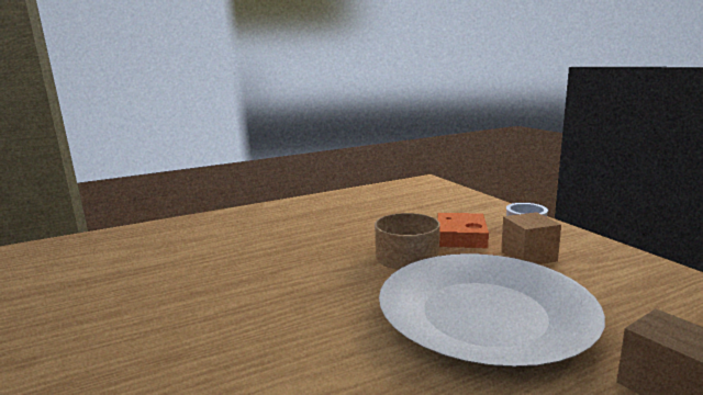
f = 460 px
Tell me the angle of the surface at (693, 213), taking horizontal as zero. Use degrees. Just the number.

90

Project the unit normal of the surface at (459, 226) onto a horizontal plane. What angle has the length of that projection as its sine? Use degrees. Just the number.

1

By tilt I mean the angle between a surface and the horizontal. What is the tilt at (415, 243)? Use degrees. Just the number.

90

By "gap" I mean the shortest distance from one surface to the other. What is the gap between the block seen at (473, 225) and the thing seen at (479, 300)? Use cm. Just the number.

6

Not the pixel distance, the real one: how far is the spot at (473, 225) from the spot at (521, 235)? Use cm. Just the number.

9

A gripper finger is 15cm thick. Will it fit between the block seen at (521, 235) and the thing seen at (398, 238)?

no

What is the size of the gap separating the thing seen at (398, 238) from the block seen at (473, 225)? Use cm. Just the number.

1

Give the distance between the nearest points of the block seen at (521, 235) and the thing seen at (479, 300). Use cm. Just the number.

2

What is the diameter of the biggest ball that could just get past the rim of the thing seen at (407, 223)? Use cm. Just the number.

7

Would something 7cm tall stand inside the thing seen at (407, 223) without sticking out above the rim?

no

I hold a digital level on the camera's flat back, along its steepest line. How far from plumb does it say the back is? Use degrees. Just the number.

17

